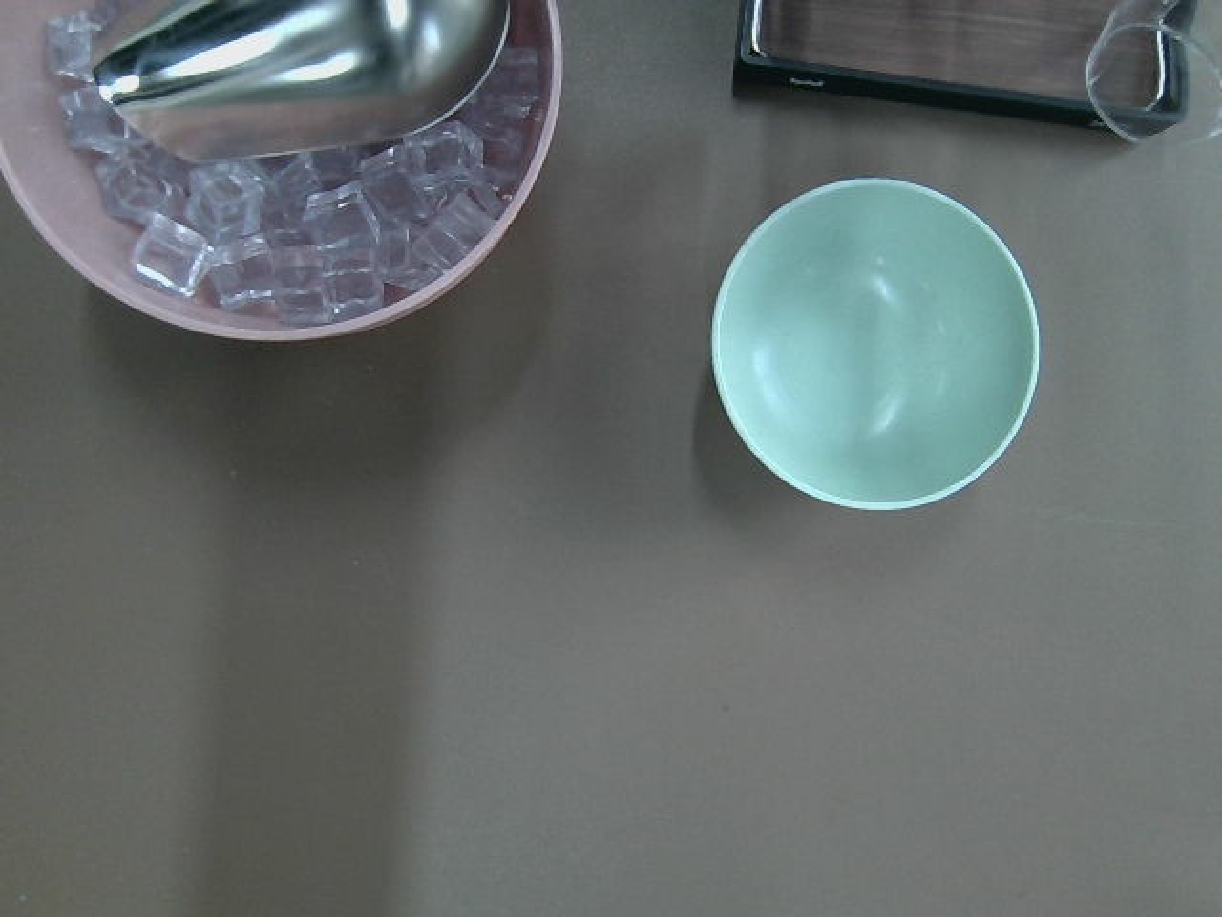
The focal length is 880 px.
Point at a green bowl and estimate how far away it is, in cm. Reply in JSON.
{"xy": [875, 329], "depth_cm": 40.4}
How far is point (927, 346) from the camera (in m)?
0.398
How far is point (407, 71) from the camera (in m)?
0.301
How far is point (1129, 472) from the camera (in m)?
0.417
